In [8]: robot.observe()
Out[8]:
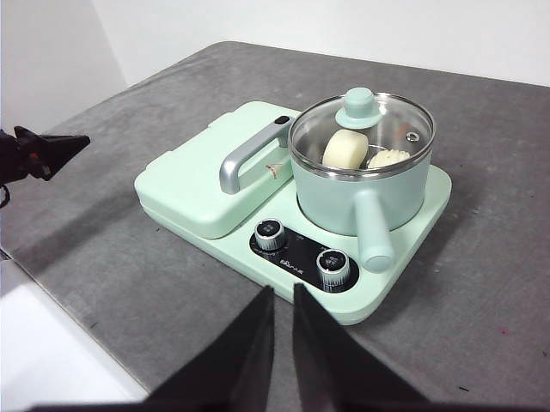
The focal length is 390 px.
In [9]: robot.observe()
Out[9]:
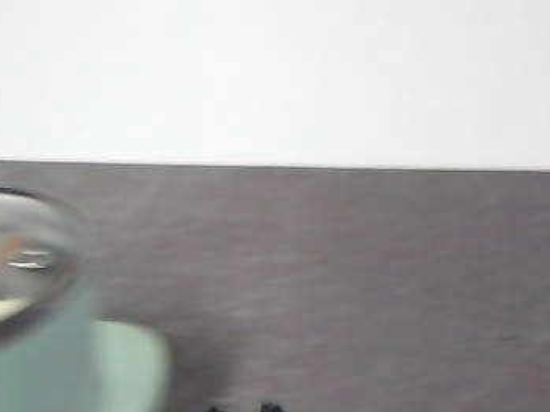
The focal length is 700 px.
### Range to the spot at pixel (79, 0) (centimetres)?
About 73.8 centimeters.

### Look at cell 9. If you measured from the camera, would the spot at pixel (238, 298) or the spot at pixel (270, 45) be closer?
The spot at pixel (238, 298).

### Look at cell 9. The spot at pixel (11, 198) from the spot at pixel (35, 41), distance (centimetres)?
About 45.9 centimeters.

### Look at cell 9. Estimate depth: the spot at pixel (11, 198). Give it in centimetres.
About 35.7 centimeters.

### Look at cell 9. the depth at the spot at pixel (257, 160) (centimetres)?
About 77.3 centimeters.

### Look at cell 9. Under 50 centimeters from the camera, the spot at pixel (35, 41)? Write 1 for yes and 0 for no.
0

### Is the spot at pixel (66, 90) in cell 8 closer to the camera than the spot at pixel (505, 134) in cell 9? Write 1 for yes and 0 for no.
0

